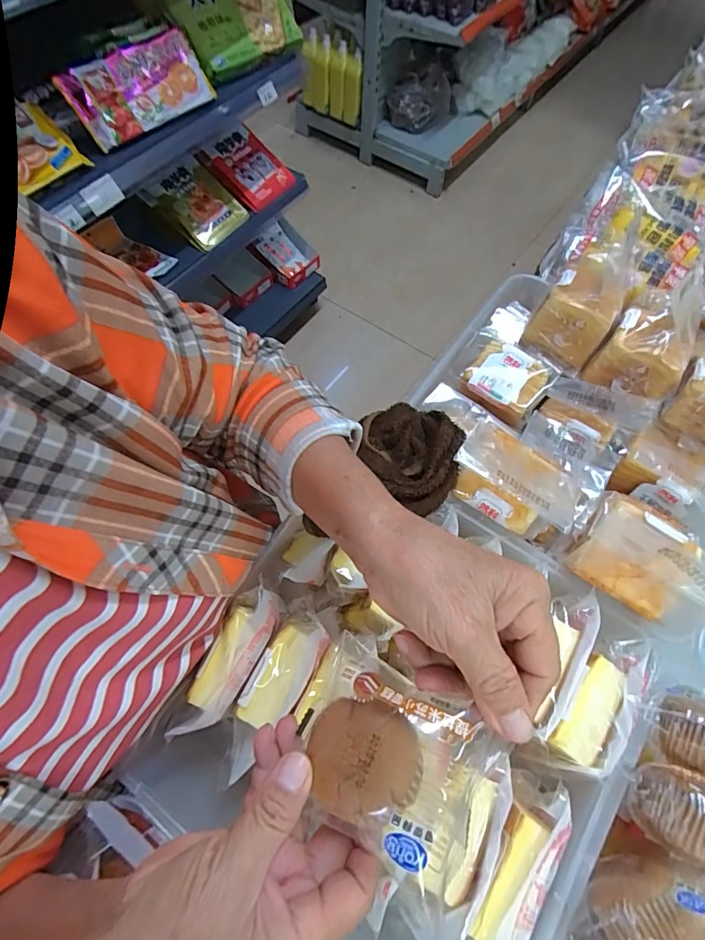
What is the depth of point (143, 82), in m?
0.612
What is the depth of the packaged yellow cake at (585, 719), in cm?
31.4
